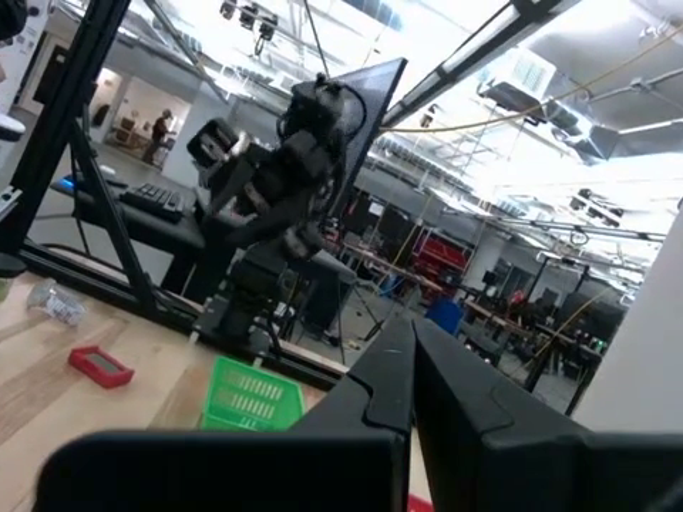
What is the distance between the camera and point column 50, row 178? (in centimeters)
71.5 cm
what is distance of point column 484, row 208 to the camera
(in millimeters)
4703 mm
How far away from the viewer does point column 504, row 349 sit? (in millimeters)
4530 mm
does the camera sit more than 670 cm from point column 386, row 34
no
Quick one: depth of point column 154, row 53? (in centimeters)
428.4 cm
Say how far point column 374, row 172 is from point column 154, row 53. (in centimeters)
229.8 cm
